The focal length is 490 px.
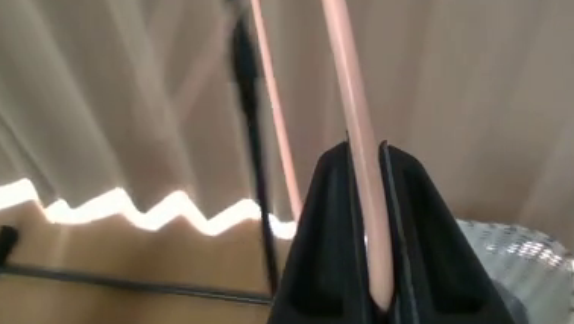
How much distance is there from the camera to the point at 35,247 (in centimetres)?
127.8

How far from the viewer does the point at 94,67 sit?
96.0 centimetres

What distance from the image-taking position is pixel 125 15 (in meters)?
0.842

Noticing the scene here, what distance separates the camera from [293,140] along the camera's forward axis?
102.4 centimetres

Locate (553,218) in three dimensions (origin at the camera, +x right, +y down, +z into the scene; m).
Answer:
(0.633, 0.133, 1.105)

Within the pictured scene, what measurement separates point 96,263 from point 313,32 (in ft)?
2.638

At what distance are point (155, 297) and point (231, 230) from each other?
240mm

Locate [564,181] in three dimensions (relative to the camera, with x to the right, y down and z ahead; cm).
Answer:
(60.0, 4.2, 100.7)

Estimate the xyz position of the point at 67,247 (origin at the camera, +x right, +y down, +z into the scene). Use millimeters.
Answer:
(-544, 214, 1270)

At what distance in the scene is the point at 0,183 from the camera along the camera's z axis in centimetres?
133.4

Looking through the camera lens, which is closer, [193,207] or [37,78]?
[37,78]

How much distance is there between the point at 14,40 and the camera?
0.939 m

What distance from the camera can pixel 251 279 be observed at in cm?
118.3

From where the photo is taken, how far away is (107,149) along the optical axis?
1.121m

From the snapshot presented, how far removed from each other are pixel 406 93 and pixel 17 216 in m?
1.053

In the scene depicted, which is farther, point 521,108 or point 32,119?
point 32,119

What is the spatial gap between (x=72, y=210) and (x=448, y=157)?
0.960 metres

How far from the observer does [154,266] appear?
122.0cm

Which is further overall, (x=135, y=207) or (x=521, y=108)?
(x=135, y=207)

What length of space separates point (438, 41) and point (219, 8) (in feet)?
1.189

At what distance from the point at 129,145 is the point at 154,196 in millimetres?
197
